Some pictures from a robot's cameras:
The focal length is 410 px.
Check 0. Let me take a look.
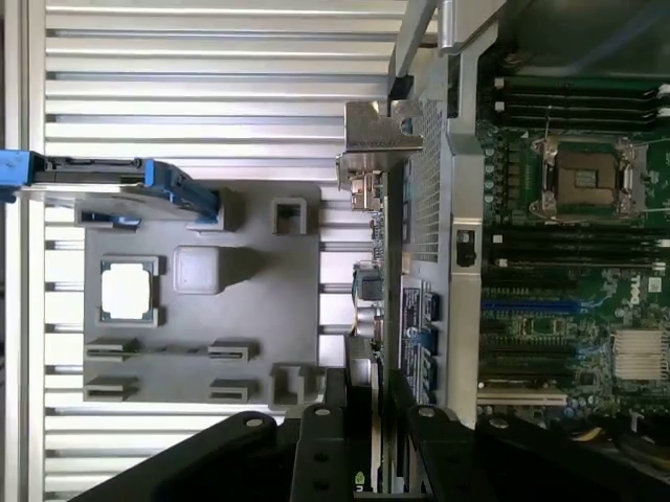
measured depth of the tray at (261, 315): 37.9 cm
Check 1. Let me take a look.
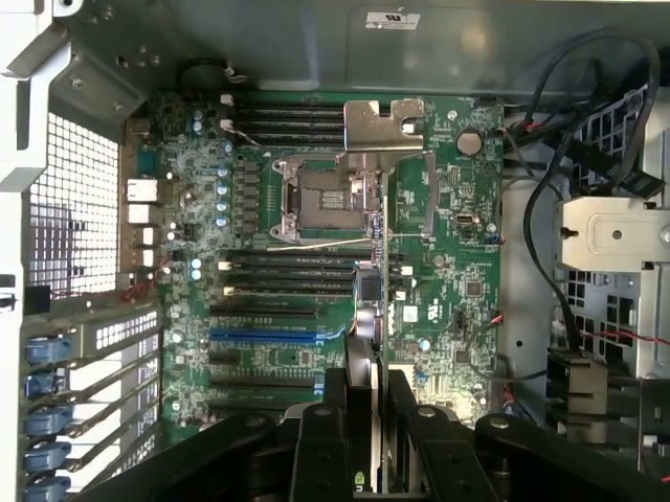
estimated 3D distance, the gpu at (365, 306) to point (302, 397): 22.6 cm
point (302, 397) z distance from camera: 34.7 cm
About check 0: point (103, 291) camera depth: 36.3 cm
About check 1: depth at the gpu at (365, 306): 14.9 cm
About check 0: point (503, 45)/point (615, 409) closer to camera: Point (503, 45)
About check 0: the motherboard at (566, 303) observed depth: 36.7 cm
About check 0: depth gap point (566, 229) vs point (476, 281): 14.9 cm
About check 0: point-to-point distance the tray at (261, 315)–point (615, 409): 33.4 cm
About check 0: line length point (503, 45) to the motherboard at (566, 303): 22.7 cm
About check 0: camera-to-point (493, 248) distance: 36.5 cm
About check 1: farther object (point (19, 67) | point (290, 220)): Point (290, 220)
